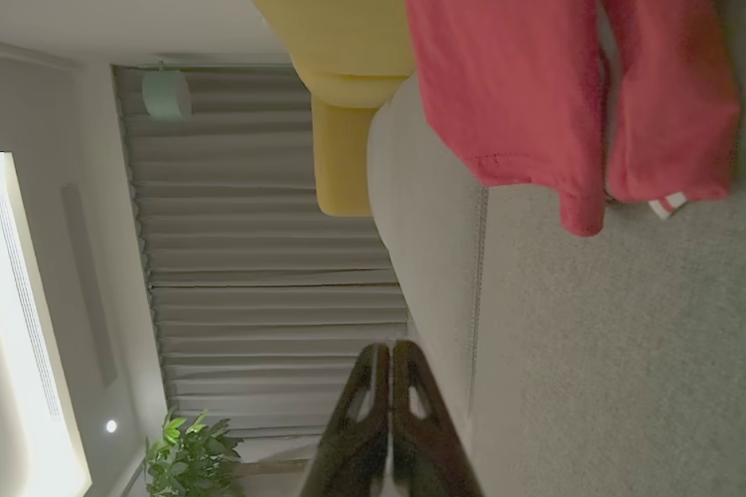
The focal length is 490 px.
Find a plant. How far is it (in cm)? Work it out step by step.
Location: (193, 457)
Edges: (147, 480), (236, 469)
Apparent size = √((236 − 147)² + (480 − 469)²) = 90 px
True size ≈ 59.8 cm
Depth = focal length × true size / apparent size = 490 × 59.8 / 90 = 325.6 cm
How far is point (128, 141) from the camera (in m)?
3.487
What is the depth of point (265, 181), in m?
3.652
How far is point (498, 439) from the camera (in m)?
0.344
